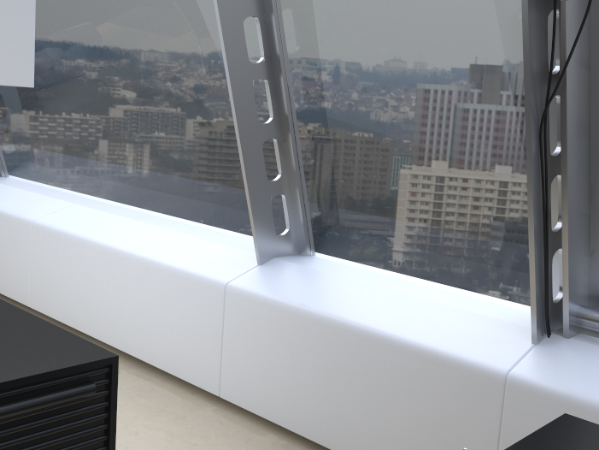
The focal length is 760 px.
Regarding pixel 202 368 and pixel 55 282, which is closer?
pixel 202 368

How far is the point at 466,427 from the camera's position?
281 cm

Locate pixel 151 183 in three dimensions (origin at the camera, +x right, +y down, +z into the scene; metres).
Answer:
(-0.94, -0.26, 4.89)

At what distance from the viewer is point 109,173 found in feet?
17.1

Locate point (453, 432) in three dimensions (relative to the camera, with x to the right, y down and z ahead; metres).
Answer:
(0.58, 0.78, 2.85)

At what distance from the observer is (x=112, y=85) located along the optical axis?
4.81 metres

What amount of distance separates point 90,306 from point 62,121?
1.51 m

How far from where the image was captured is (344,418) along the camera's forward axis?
127 inches

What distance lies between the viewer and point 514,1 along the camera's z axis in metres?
2.72

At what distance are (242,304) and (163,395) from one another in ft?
2.34

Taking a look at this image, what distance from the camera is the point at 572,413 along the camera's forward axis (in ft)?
8.22

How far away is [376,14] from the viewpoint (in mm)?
3181

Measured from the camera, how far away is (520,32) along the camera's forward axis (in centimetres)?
275

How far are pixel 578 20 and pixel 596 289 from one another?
1.04m

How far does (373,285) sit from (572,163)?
3.84 ft

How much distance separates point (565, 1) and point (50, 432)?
196cm

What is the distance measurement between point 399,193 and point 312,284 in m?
0.59

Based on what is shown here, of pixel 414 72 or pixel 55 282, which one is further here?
pixel 55 282

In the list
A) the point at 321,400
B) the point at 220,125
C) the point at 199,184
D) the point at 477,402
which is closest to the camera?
the point at 477,402

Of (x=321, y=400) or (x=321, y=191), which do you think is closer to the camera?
(x=321, y=400)

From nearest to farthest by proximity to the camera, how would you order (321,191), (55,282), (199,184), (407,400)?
1. (407,400)
2. (321,191)
3. (199,184)
4. (55,282)

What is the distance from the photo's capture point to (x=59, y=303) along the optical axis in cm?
487

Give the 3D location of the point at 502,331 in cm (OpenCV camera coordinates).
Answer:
(80, 42, 293)
